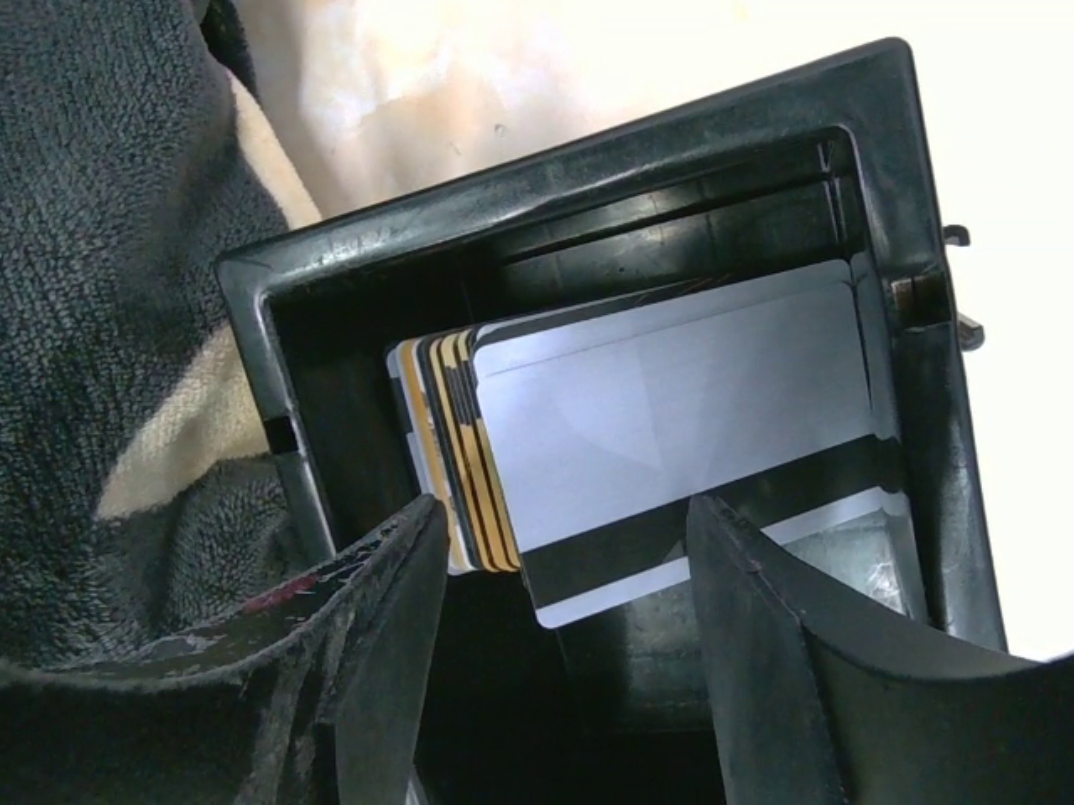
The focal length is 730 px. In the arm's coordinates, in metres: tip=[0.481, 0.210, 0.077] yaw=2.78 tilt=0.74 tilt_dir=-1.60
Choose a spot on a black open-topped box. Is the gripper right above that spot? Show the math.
Black open-topped box: at (359, 280)
Spot straight below the gripper: (570, 507)
Offset right in the picture ≈ -0.041 m
Offset up in the picture ≈ 0.046 m
Picture right, in the arm's axes = (cos(yaw), sin(yaw)) = (cos(2.78), sin(2.78)) = (-0.935, 0.354)
Picture up, in the arm's axes = (-sin(yaw), cos(yaw)) = (-0.354, -0.935)
Move = offset right × picture right + offset up × picture up = -0.041 × (-0.935, 0.354) + 0.046 × (-0.354, -0.935) = (0.022, -0.058) m
Target = tip + move = (0.481, 0.210) + (0.022, -0.058) = (0.503, 0.152) m
Length of the move = √(0.022² + (-0.058)²) = 0.062 m
Lined up (within 0.02 m)? 0.062 ≥ 0.02, so no
